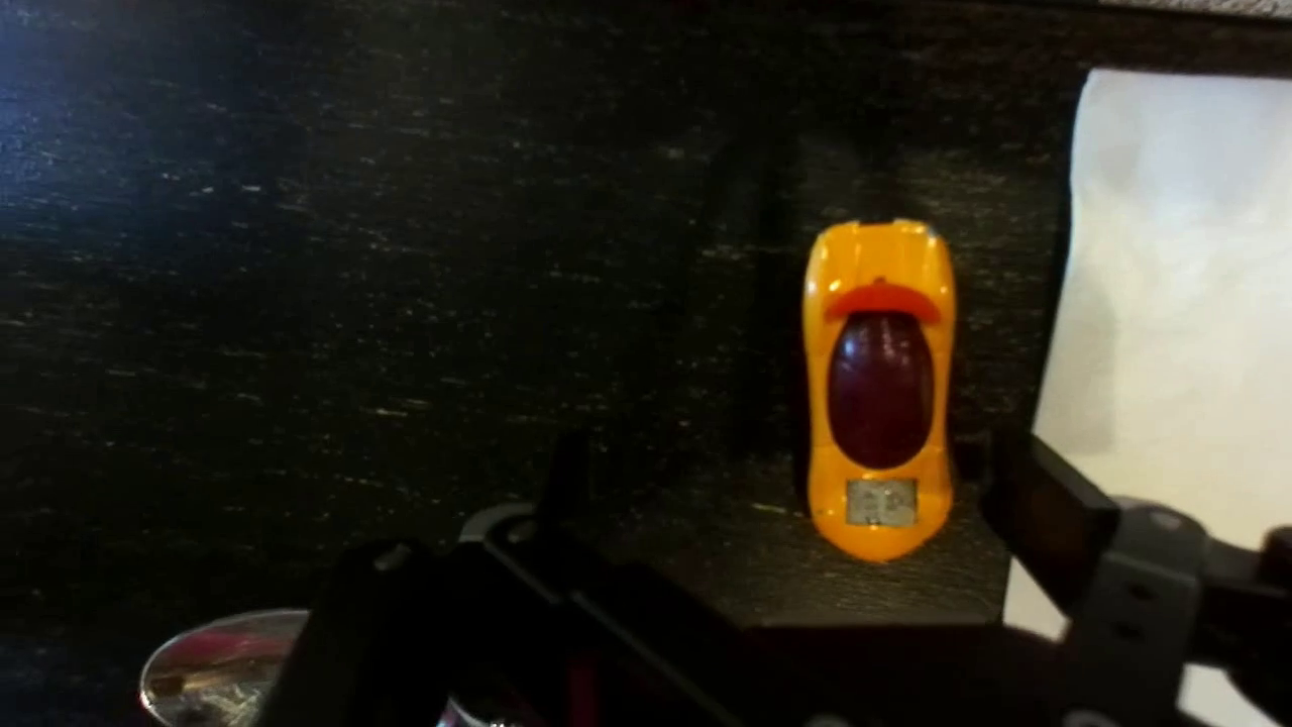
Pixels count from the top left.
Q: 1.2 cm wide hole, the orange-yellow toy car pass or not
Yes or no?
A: no
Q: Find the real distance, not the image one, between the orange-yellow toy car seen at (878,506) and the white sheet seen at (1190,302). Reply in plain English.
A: Around 8 cm, point to point.
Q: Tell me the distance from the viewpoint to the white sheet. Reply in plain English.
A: Depth: 16 cm.
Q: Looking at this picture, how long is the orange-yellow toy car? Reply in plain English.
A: Probably 7 cm.
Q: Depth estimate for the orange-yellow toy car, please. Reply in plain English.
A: The orange-yellow toy car sits about 15 cm away.
